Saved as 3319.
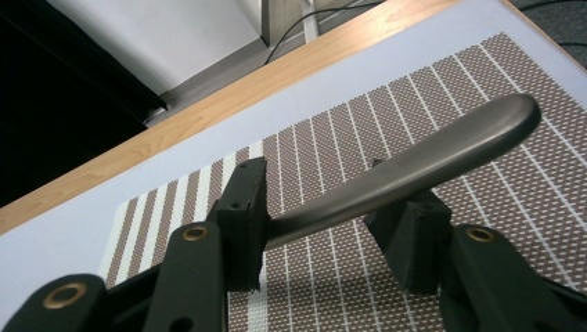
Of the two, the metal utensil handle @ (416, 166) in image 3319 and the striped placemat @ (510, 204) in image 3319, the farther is the striped placemat.
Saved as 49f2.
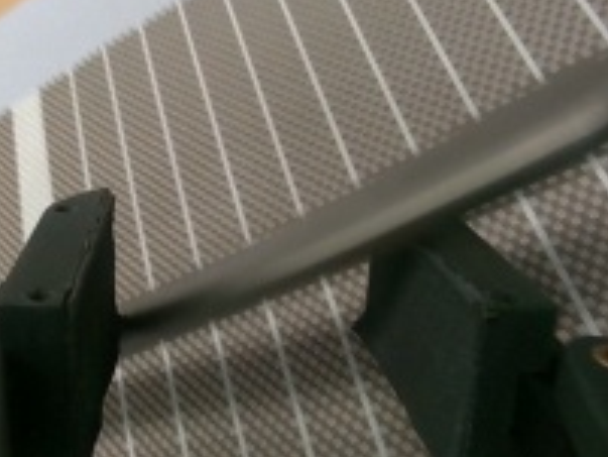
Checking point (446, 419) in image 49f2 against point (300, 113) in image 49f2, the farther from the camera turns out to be point (300, 113) in image 49f2.
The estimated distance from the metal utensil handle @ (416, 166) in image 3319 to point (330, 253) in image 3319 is 8.4 cm.
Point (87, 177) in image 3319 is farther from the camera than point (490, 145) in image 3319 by 32.1 cm.
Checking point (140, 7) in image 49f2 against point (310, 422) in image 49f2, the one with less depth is point (310, 422) in image 49f2.
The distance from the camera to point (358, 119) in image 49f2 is 14.3 cm.
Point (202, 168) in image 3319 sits 22.9 cm from the camera.
